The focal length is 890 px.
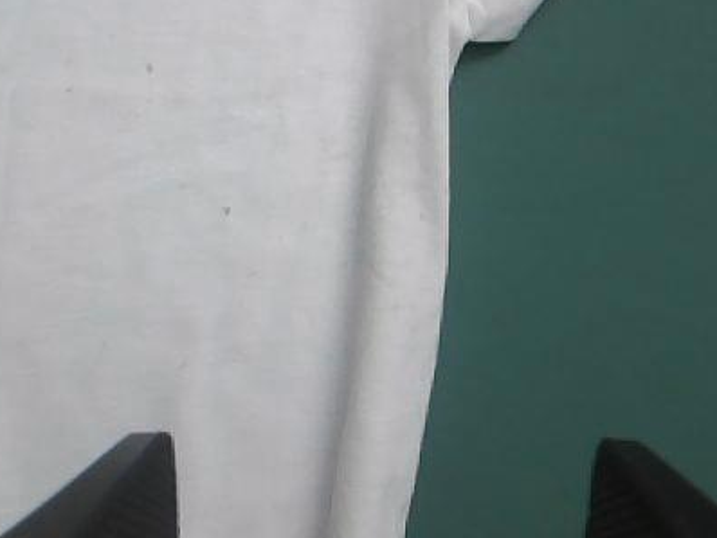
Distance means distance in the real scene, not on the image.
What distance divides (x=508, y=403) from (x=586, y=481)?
0.118ft

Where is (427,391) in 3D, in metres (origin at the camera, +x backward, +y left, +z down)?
(-0.289, -0.023, 0.040)

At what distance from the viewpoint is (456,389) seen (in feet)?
0.954

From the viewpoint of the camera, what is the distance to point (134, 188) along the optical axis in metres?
0.283

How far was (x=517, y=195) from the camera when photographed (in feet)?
1.000

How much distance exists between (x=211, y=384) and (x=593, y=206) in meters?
0.143

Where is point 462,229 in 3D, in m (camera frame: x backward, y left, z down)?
(-0.300, -0.035, -0.013)

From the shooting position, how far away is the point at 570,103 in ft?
1.027

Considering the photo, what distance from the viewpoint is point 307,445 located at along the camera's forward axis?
0.280 meters

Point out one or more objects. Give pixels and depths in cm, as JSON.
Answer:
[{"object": "T-shirt", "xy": [107, 146], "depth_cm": 28.4}]

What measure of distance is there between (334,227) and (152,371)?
73mm

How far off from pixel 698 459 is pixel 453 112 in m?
0.144

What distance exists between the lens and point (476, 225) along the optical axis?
11.85 inches

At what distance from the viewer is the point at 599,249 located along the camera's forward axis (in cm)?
30.6

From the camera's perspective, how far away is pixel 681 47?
1.059 feet
